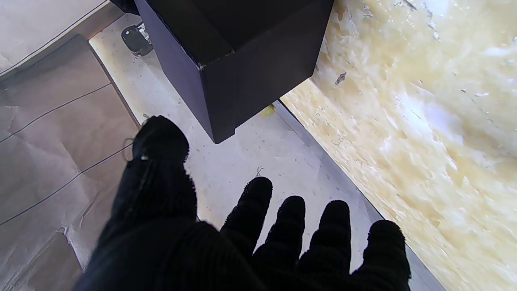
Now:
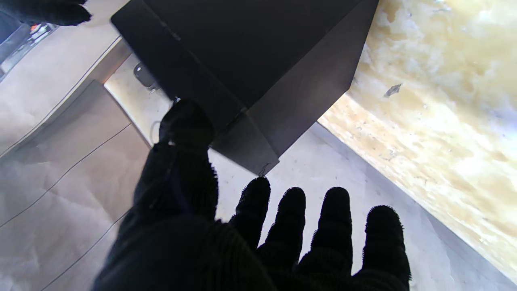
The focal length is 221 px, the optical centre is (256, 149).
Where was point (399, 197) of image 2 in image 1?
[344, 183]
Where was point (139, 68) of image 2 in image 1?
[127, 32]
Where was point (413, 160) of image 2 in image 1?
[353, 143]
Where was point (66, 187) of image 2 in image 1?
[34, 133]
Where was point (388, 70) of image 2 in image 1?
[338, 60]
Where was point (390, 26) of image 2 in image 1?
[339, 24]
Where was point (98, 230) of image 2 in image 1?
[63, 178]
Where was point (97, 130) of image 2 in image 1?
[74, 83]
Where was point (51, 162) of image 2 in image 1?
[20, 107]
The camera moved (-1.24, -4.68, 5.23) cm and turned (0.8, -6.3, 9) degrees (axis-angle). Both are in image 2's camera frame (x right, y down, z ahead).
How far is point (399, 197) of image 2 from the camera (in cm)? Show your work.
In image 1: (344, 183)
Lens distortion: small
With the camera's turn undone = (344, 183) rotated by (-0.8, 6.3, -9) degrees = (379, 171)
Disparity in y = 171 - 197 = -26 px
Pixels from centre = 171 - 149 = 22 px
Depth = (focal length * move down - pixels from centre * move ahead) / disparity = (221 * (-4.68) - 22 * 5.23) / (-26) = (-1034.28 - 115.06) / (-26) = -1149.34 / (-26) = 44.2 cm
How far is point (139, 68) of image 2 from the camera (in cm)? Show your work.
In image 1: (127, 32)
Lens distortion: small
With the camera's turn undone = (127, 32) rotated by (-0.8, 6.3, -9) degrees = (143, 61)
Disparity in y = 61 - 68 = -7 px, too small to triangulate
Depth by eye ~ 71.5 cm
